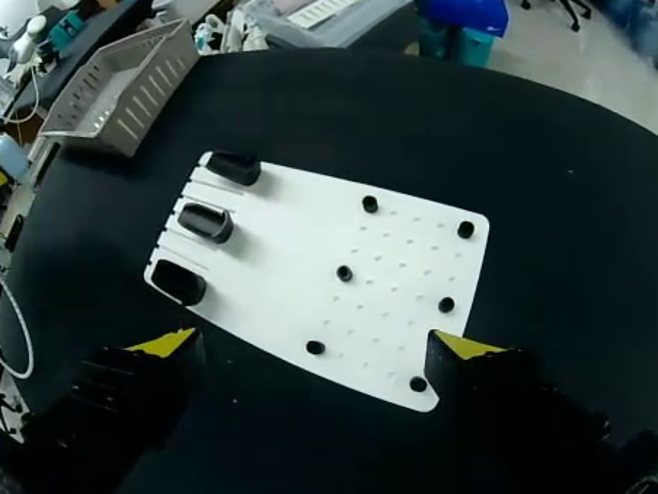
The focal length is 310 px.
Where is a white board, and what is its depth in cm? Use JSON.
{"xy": [277, 293], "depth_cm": 24.3}
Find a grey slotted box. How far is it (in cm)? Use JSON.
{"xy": [102, 92], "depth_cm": 53.9}
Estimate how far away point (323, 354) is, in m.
0.21
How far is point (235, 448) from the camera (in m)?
0.21
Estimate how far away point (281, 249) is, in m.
0.26
